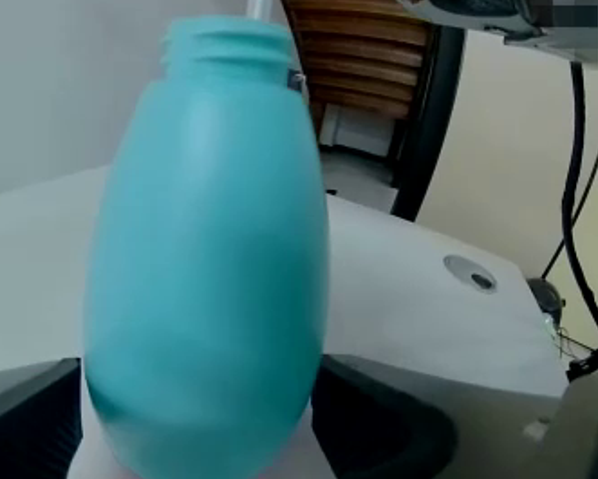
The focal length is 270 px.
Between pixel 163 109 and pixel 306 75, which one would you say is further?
pixel 306 75

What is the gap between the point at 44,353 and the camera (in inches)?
3.60

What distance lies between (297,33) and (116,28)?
199.2cm

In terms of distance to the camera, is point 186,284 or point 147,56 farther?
point 147,56

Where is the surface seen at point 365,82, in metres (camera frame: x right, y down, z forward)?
(0.775, -1.600, 2.728)

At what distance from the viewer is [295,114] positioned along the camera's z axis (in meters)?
0.060

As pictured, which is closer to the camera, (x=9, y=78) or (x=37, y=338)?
(x=37, y=338)

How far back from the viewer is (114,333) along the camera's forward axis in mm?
50

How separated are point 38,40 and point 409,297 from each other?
1.162 metres

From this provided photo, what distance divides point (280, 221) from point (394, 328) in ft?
0.540

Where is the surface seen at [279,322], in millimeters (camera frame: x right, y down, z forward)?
(-4, 18, 59)

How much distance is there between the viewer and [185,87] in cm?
5.0

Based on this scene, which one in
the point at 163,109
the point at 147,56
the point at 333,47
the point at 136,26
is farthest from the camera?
the point at 333,47

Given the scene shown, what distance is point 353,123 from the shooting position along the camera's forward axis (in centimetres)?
411.7

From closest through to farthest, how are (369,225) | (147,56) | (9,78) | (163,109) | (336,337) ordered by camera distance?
(163,109), (336,337), (369,225), (9,78), (147,56)

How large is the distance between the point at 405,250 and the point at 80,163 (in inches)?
45.19

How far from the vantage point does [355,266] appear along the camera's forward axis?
0.246m

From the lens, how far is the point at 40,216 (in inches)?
7.38

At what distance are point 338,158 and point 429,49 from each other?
222.5cm

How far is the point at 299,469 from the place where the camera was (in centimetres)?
9.9

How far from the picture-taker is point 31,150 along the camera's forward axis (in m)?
0.613

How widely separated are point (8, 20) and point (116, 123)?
0.603 m

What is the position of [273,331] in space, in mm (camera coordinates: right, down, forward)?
(-5, 20, 59)
